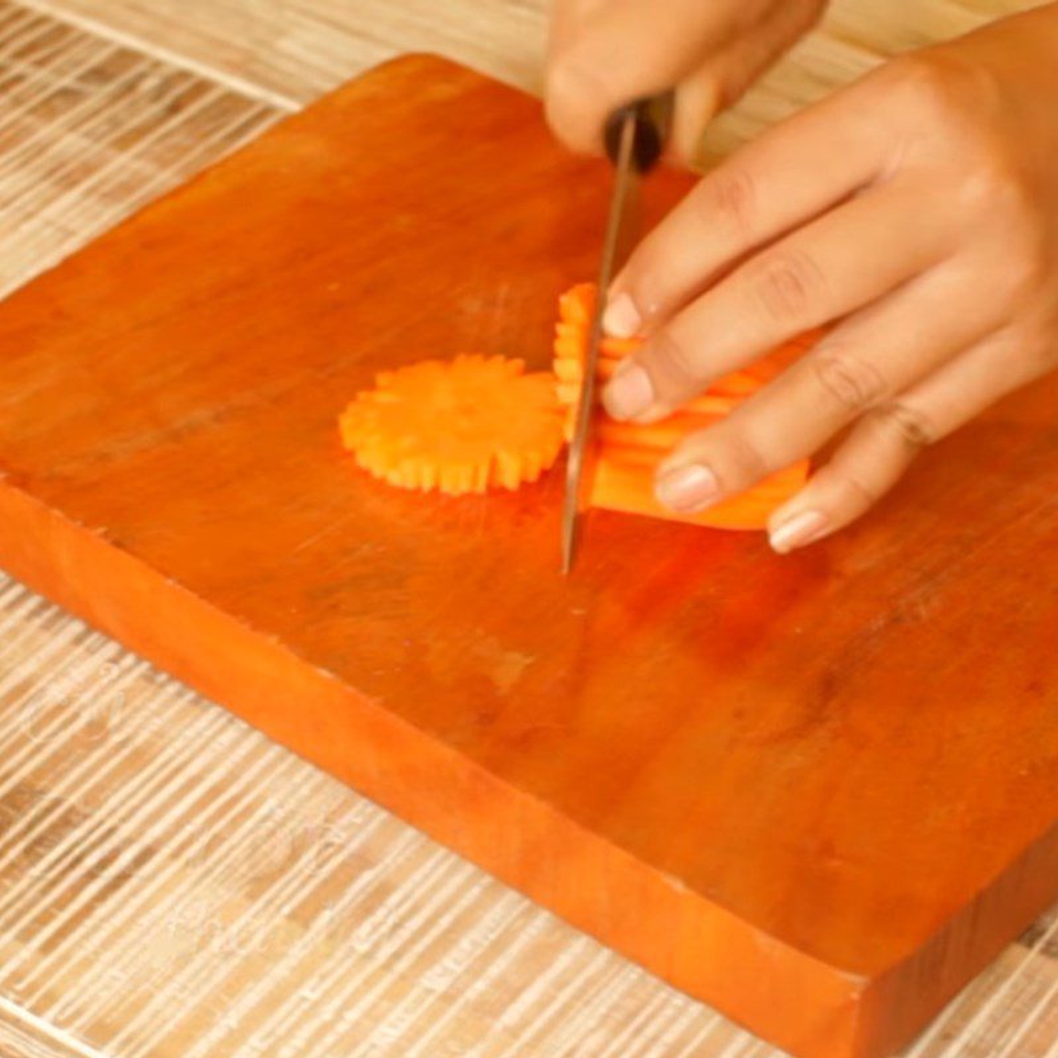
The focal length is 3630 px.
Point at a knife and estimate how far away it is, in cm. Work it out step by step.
Position in the image: (618, 240)
Edges: (562, 569), (642, 101)
Size in the image = √((642 − 562)² + (569 − 101)²) = 475 px
Actual size ≈ 12.1 cm
Distance = focal length × actual size / size in the image = 3630 × 12.1 / 475 = 92.5 cm
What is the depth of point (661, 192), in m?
1.012
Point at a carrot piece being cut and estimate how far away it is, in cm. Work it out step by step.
Position in the image: (660, 437)
Edges: (554, 349), (782, 503)
Size in the image = √((782 − 554)² + (503 − 349)²) = 275 px
Actual size ≈ 6.9 cm
Distance = focal length × actual size / size in the image = 3630 × 6.9 / 275 = 91.1 cm
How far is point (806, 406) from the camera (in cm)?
87.7
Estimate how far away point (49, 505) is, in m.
0.912
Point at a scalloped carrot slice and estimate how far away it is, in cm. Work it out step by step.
Position in the image: (455, 426)
Edges: (341, 431), (561, 421)
Size in the image = √((561 − 341)² + (431 − 421)²) = 220 px
Actual size ≈ 5.6 cm
Distance = focal length × actual size / size in the image = 3630 × 5.6 / 220 = 92.4 cm
